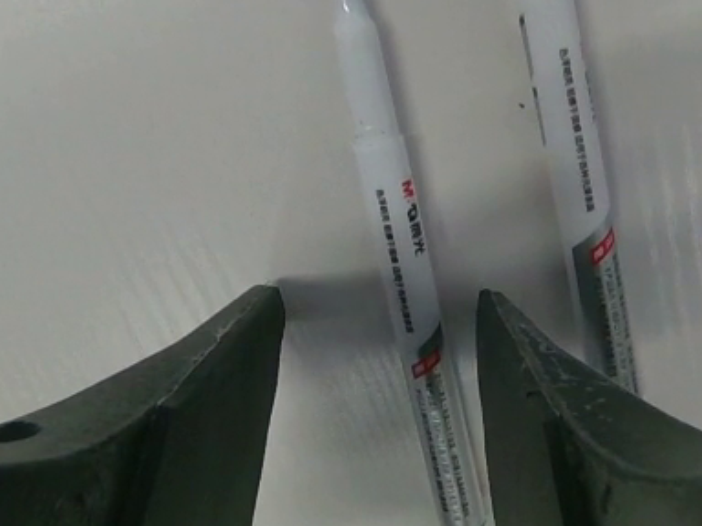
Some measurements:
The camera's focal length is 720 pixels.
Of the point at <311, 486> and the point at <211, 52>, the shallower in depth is the point at <211, 52>.
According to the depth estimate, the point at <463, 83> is 0.130 metres from the camera.
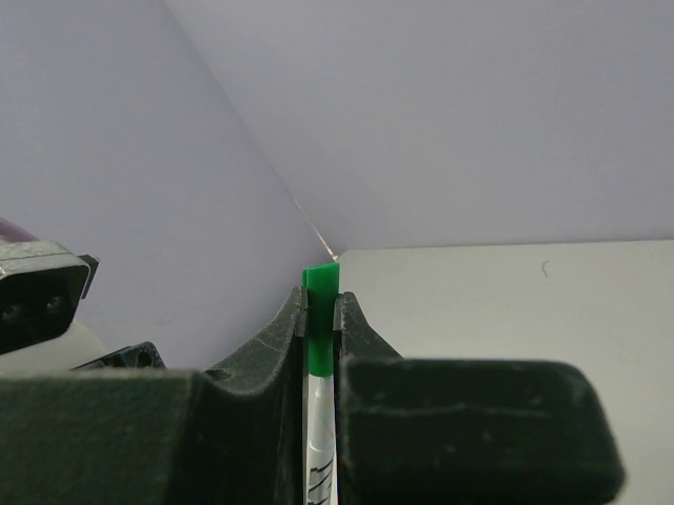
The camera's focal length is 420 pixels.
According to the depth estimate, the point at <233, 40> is 0.729 metres from the camera.
